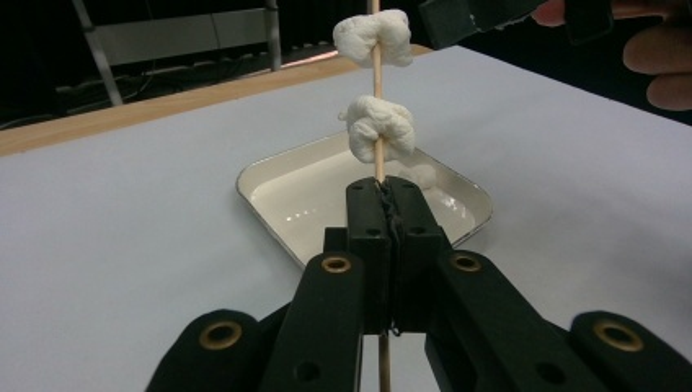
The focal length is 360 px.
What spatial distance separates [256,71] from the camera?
207.7cm

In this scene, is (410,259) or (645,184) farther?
(645,184)

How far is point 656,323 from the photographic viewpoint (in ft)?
0.69

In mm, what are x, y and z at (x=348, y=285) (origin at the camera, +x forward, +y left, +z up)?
(66, 0, -16)

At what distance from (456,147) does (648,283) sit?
0.601 feet

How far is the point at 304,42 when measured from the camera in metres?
2.38

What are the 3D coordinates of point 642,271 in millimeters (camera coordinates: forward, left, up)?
(239, -202, -51)

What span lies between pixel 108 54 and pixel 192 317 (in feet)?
5.29

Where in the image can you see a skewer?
(377,78)

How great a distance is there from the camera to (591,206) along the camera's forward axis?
290mm

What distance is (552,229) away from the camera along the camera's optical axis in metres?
0.27

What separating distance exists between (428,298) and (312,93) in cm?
38.4

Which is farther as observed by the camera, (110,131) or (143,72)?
(143,72)

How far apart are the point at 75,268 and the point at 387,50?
23.1 centimetres

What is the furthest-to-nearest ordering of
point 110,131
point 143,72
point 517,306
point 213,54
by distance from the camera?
1. point 213,54
2. point 143,72
3. point 110,131
4. point 517,306

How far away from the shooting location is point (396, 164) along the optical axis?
317mm

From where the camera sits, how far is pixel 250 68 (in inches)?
82.02

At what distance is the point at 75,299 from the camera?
204mm
